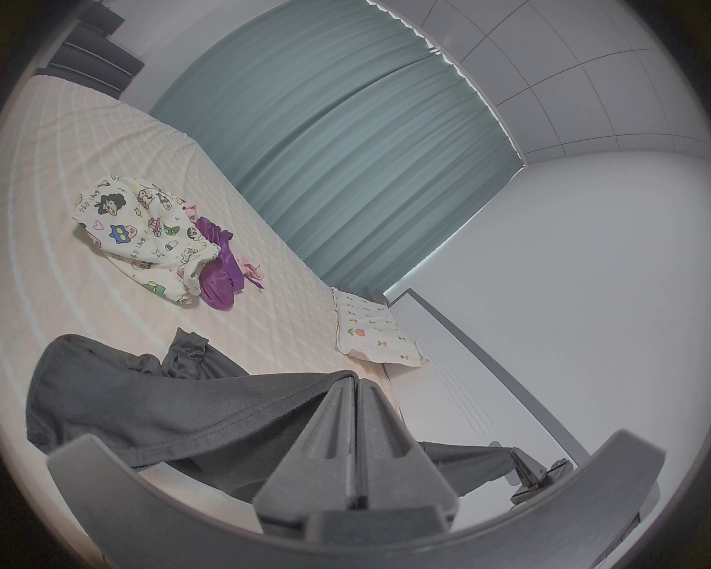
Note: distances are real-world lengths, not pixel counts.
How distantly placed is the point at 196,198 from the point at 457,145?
208.5 cm

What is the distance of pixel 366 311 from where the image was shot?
117.8 cm

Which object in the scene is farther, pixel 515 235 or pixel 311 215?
pixel 311 215

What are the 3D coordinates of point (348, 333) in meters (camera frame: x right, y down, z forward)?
(-0.027, 0.219, 0.834)

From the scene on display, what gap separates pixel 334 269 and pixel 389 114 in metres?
1.496

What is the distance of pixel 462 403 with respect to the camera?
22.10 inches

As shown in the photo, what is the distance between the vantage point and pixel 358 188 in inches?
59.69

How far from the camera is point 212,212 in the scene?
631 millimetres

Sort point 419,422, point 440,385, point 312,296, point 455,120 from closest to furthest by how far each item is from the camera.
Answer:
1. point 419,422
2. point 440,385
3. point 312,296
4. point 455,120

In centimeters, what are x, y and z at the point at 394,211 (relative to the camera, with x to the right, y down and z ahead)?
(35.3, -63.9, 160.8)

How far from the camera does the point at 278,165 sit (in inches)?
54.46

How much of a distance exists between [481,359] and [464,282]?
0.585 m

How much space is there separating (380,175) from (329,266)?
2.977 feet

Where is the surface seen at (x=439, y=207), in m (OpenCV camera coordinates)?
(0.793, -0.717, 1.631)

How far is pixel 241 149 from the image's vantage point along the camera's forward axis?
50.30 inches

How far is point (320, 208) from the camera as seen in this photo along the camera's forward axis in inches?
60.39

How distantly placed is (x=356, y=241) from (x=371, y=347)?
1.067 metres

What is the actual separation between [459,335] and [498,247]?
717 mm

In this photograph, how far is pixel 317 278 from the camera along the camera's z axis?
1282 mm

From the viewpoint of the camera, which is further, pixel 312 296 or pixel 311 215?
pixel 311 215

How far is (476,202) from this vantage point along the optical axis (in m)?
1.637

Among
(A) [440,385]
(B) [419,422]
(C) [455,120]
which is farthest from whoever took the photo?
(C) [455,120]

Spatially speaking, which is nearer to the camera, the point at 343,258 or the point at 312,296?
the point at 312,296
